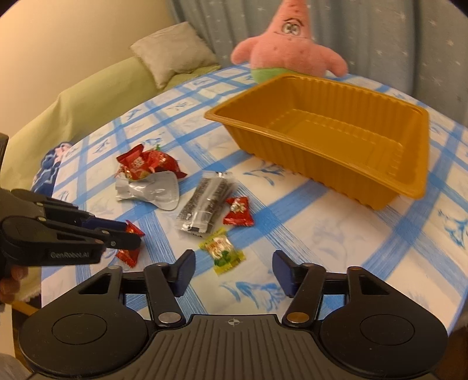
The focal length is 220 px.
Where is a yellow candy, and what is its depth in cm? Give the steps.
Position in the image: (222, 251)
Edge pixels: (210, 236), (233, 268)
Size in the image = √((233 − 210)² + (268 − 236)²) = 39 px
Real size ≈ 3.9 cm
Distance = focal length × real size ÷ size in the image = 220 × 3.9 ÷ 39 = 22.0 cm
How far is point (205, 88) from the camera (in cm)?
55.4
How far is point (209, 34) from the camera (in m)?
1.07
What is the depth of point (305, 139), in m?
0.31
